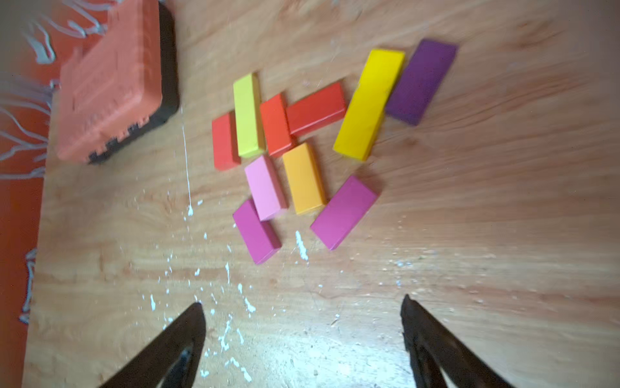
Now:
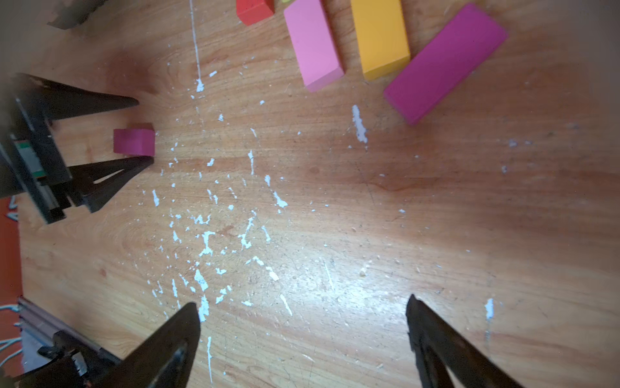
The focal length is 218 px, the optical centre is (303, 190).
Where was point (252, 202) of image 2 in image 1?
[228, 307]
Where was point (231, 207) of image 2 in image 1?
[212, 311]
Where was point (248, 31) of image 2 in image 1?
[224, 174]
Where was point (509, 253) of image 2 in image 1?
hidden
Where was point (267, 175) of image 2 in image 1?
[240, 283]
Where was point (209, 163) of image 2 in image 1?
[196, 272]
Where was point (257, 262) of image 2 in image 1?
[234, 363]
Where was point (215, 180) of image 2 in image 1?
[200, 287]
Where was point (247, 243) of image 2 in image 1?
[225, 345]
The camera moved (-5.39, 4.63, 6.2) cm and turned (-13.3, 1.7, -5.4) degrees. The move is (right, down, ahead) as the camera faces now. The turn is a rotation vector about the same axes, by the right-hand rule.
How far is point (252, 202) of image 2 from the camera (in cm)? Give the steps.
Same point in image 1: (228, 307)
Lens distortion: small, but non-square pixels can throw off triangulation
Depth by eye ~ 21.1 cm
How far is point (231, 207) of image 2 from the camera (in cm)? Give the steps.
Same point in image 1: (212, 311)
Lens distortion: small, but non-square pixels can throw off triangulation
Depth by eye ~ 22.3 cm
